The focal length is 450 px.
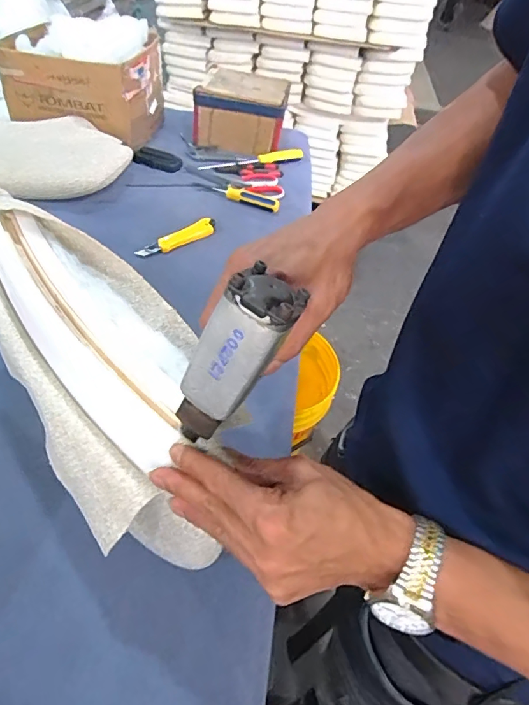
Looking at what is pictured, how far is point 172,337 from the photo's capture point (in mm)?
399

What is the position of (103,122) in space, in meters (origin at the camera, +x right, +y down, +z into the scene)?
(-0.354, -0.506, 0.929)

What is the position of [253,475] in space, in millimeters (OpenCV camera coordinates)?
(-9, 84, 317)

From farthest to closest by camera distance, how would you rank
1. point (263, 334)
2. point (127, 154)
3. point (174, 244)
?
point (127, 154), point (174, 244), point (263, 334)

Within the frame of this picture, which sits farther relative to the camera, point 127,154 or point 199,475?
point 127,154

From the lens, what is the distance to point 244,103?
103.0cm

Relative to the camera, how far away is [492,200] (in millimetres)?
271

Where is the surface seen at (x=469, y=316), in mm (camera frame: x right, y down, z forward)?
(118, -22, 274)

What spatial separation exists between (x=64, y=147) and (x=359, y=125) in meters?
1.59

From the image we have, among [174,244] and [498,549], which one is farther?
[174,244]

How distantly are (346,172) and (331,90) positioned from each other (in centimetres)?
41.7

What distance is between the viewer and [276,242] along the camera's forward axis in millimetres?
300

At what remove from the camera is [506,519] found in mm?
282

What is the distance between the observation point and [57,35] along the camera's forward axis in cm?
87.4

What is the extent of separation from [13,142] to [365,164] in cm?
176.4

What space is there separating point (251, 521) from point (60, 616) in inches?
10.44

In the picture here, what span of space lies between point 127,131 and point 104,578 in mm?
913

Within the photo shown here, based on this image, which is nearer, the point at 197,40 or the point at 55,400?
the point at 55,400

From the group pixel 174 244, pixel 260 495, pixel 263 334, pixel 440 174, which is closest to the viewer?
pixel 263 334

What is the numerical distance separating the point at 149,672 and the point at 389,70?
82.67 inches

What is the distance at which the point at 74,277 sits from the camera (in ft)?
1.31

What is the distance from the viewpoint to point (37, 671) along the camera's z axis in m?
0.38

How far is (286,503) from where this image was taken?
0.28 m
